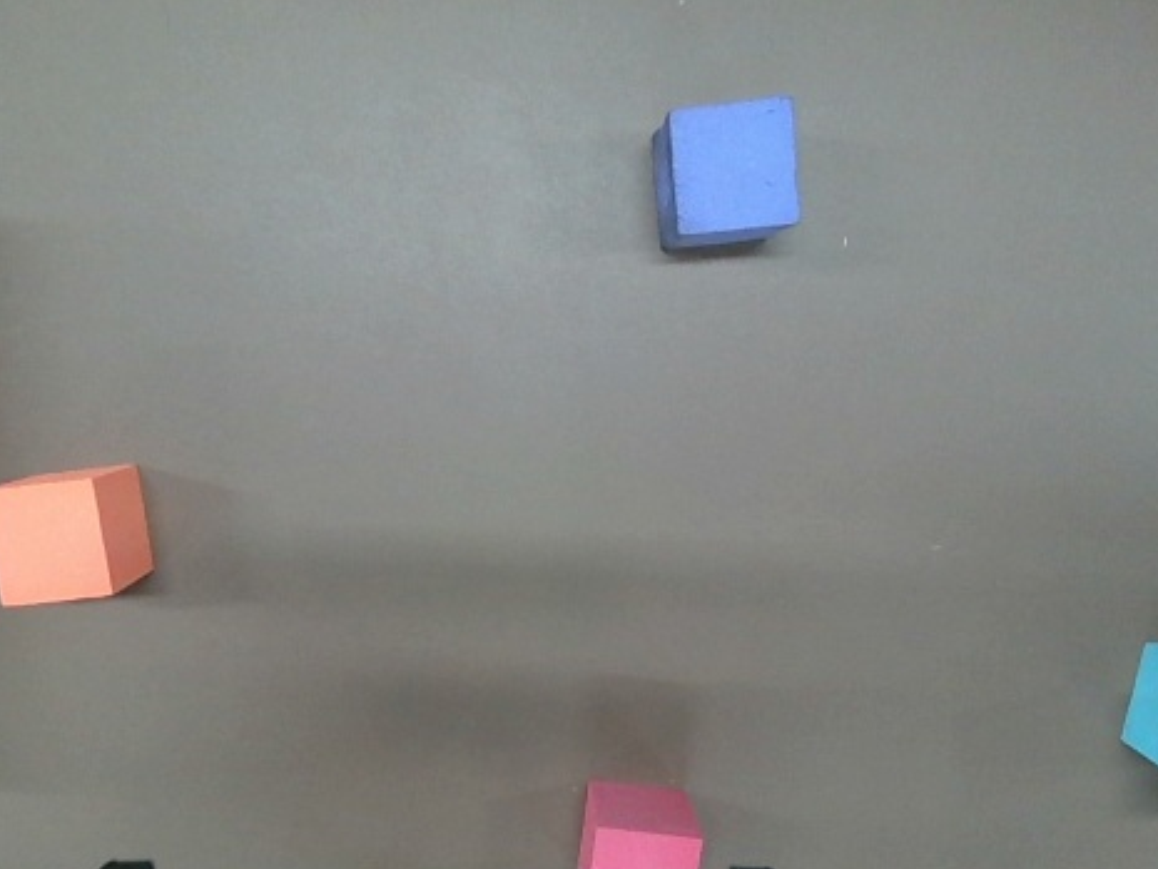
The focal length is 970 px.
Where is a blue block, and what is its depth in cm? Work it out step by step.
Pixel: (723, 158)
Edges: (719, 105), (734, 241)
Span in the image = sqrt((734 - 719)**2 + (241 - 105)**2) = 137 px
Physical span ~ 6.2 cm
Depth = focal length * physical span / span in the image = 970 * 6.2 / 137 = 43.9 cm
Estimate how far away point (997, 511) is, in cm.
54.4
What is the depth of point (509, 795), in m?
0.578
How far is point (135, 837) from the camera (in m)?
0.586
